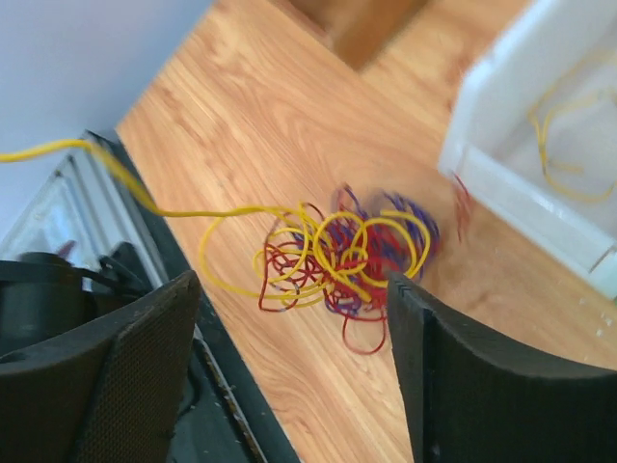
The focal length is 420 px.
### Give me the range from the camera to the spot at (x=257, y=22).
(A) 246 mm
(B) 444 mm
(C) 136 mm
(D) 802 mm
B

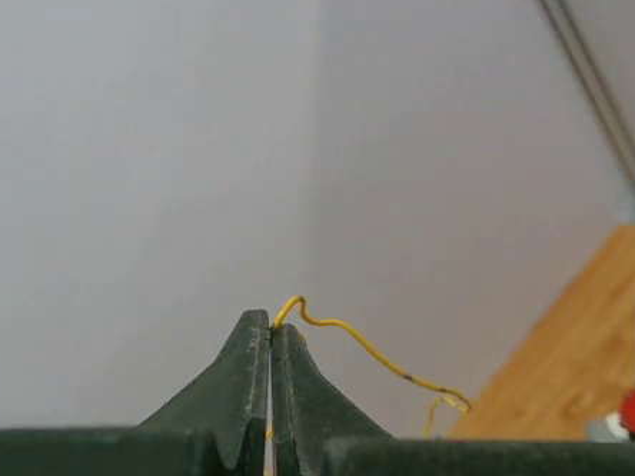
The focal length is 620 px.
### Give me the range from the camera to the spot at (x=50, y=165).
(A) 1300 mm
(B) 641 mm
B

